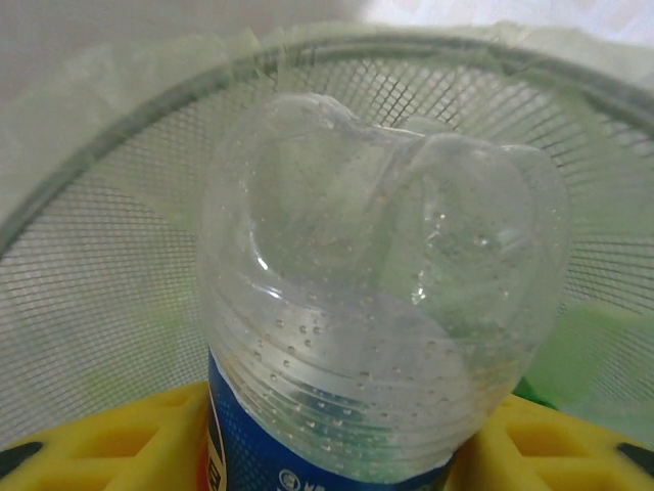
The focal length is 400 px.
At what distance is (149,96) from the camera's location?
0.145m

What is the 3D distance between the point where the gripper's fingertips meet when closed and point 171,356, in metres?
0.148

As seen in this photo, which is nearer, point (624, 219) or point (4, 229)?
point (624, 219)

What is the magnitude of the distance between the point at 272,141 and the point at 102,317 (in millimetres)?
135

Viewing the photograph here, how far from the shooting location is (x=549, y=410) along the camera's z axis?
7.4cm

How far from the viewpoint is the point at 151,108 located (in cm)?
14.7

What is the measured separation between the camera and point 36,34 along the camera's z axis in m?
0.233

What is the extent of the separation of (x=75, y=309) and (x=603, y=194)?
0.193 meters

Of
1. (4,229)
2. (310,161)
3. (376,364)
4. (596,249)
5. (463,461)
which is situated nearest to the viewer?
(376,364)

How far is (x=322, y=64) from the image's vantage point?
132mm

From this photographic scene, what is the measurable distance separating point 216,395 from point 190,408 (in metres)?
0.012

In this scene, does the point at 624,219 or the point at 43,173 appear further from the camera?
the point at 43,173

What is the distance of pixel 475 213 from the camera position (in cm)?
10.6

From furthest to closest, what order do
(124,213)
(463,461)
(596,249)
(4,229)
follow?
(124,213), (4,229), (596,249), (463,461)

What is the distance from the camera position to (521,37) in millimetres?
99

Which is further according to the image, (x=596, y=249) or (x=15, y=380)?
(x=15, y=380)

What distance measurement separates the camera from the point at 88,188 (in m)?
0.153

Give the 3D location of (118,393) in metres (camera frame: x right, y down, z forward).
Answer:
(-0.100, 0.069, 0.190)

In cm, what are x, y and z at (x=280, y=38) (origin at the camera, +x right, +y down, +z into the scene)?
(-1.5, -7.0, 13.3)

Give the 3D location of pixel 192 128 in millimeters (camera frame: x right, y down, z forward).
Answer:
(-51, -46, 153)

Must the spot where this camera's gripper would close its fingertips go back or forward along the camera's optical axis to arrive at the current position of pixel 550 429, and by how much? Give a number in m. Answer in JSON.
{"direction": "back", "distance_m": 0.024}

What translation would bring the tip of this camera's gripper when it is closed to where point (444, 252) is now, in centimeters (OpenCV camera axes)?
(3.1, -3.5, 1.4)

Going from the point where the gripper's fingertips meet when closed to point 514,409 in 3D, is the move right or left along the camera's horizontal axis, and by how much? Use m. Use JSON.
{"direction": "right", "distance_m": 0.035}

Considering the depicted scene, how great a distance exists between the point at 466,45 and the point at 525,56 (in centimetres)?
1.6

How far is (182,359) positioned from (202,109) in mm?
137

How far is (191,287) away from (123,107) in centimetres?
9.3

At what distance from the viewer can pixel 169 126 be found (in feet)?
0.496
